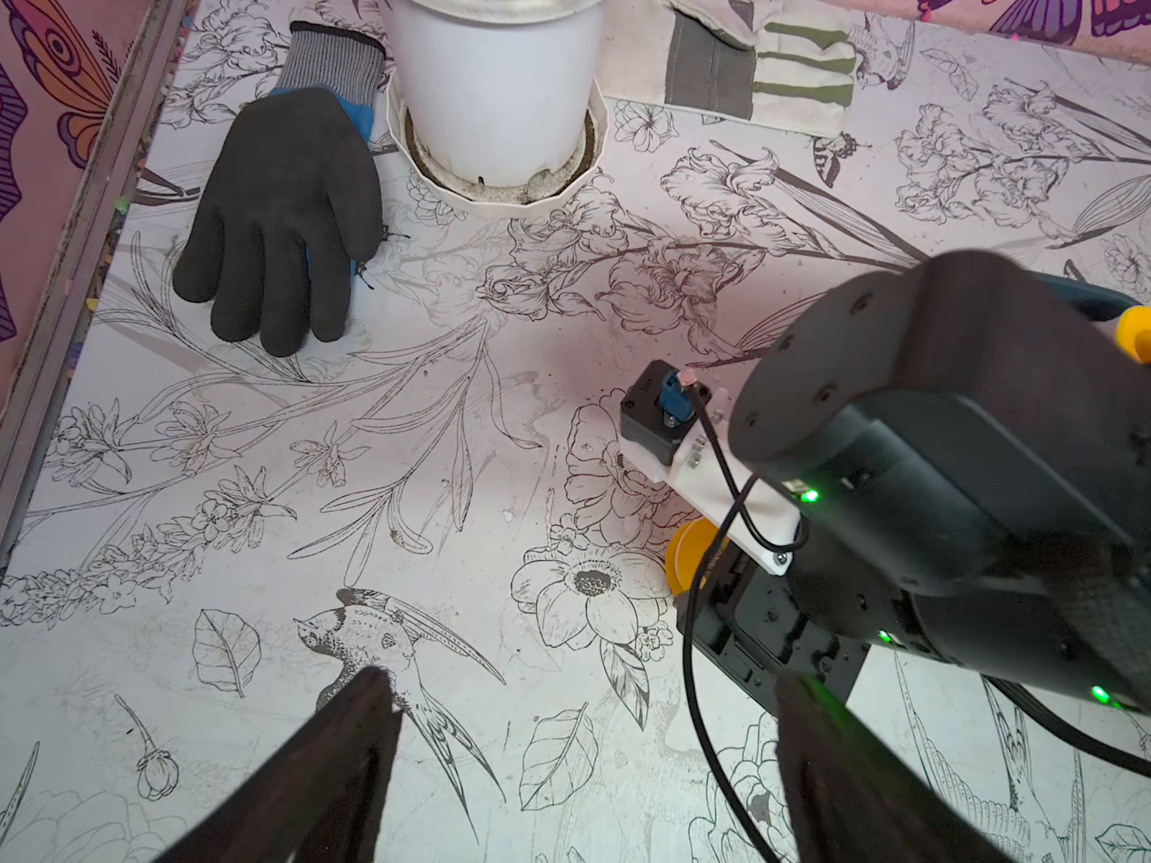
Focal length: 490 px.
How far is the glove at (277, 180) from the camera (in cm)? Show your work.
Actual size: about 11.4 cm
Endpoints: (219, 156), (382, 224)
Apparent size = sqrt((382 - 219)^2 + (224 - 156)^2) = 177 px
Distance = focal length * actual size / apparent size = 490 * 11.4 / 177 = 31.6 cm
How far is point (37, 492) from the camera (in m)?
0.28
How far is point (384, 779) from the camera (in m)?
0.09
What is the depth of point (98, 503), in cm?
28.5
